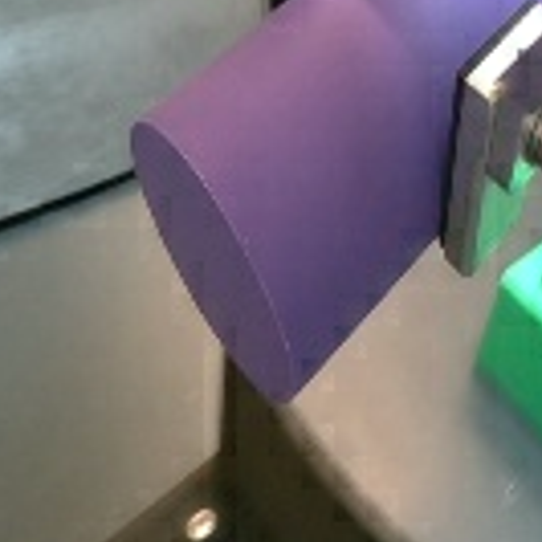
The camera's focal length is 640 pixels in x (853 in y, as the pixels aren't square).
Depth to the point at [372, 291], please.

Around 126 mm

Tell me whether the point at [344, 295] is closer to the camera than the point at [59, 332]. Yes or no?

Yes

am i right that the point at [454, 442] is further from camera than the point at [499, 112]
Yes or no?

Yes

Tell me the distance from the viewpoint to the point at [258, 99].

Around 117 mm

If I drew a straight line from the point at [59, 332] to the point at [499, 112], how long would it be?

Around 274 mm

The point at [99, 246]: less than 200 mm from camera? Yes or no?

No

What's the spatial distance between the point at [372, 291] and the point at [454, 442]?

Around 217 mm

